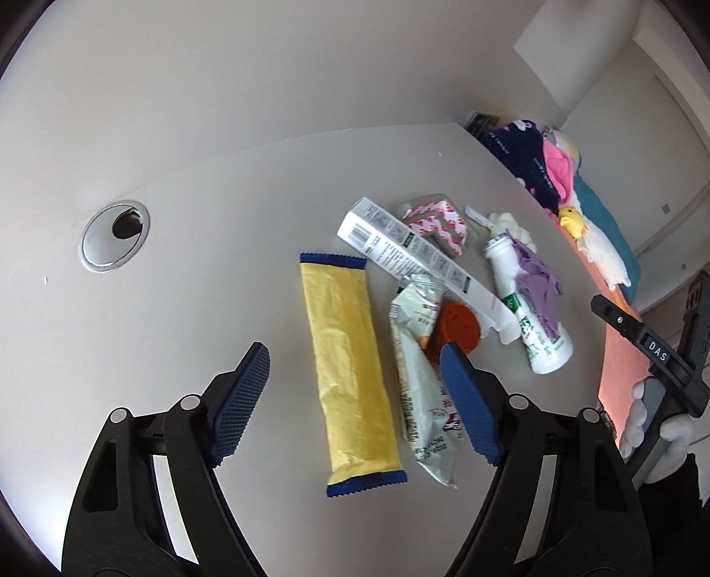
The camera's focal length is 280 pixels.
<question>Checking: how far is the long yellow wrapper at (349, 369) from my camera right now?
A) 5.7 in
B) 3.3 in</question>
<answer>A</answer>
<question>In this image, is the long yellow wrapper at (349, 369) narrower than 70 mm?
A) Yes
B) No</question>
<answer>A</answer>
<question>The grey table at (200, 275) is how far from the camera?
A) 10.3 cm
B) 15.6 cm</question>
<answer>B</answer>
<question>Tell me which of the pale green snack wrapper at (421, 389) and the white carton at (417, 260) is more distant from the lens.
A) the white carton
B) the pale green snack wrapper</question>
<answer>A</answer>
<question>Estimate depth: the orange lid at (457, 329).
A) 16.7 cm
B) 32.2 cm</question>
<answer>A</answer>
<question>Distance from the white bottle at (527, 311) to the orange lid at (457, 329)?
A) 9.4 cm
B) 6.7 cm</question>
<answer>A</answer>
